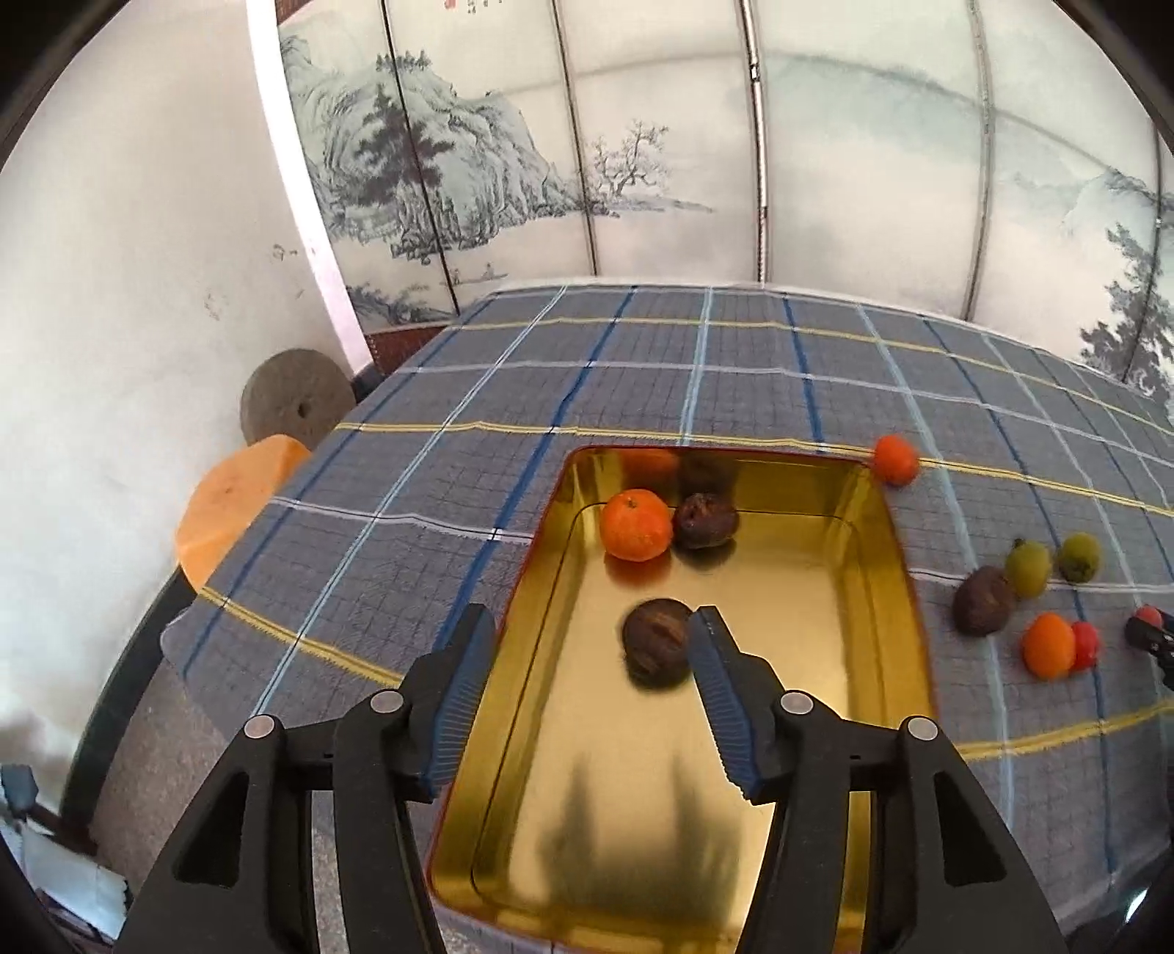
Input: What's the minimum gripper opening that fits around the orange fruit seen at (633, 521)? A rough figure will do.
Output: 4 centimetres
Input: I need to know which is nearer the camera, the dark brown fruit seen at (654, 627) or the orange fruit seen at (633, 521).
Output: the dark brown fruit
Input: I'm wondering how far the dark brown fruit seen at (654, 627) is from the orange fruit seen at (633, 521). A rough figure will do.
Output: 6 centimetres
